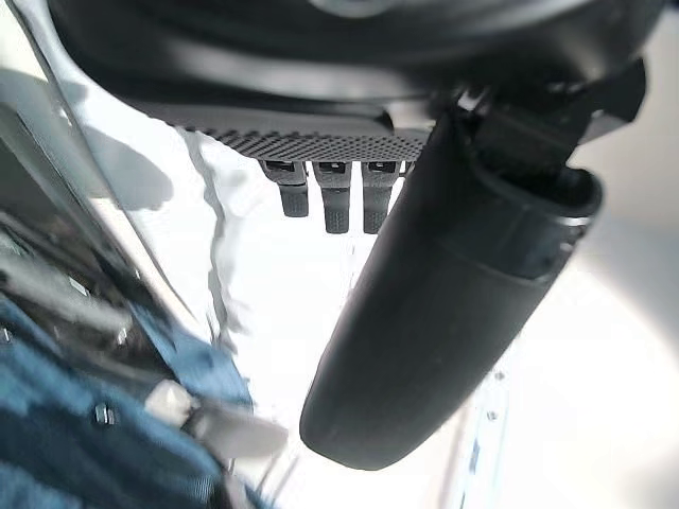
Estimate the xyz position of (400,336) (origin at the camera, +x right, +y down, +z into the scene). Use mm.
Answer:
(11, 16, 74)

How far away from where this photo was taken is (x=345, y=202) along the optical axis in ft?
0.598

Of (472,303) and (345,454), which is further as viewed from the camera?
(345,454)

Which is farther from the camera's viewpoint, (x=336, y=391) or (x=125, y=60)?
(x=336, y=391)

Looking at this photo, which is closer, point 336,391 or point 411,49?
point 411,49

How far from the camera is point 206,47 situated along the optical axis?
0.146 ft

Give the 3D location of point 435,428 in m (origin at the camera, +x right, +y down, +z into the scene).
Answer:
(0.022, 0.045, 0.088)

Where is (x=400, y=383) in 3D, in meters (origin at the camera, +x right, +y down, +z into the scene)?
(0.011, 0.029, 0.079)

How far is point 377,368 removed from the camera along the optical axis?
0.263 feet

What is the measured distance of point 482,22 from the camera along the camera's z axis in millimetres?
40

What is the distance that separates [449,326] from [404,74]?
0.154 ft

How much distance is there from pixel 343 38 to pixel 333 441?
97mm

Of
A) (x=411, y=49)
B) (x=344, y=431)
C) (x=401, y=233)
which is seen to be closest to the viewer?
(x=411, y=49)

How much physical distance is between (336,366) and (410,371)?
2.1 cm

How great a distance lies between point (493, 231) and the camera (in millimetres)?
55

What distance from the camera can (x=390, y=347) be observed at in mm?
76

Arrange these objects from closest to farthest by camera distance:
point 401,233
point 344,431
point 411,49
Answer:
point 411,49 → point 401,233 → point 344,431

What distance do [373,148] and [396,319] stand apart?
0.160 ft

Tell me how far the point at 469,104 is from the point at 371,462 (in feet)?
0.317

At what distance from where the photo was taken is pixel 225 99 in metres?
0.054

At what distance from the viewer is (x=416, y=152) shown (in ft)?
0.312

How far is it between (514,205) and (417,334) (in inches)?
1.32

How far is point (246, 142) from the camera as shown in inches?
3.24
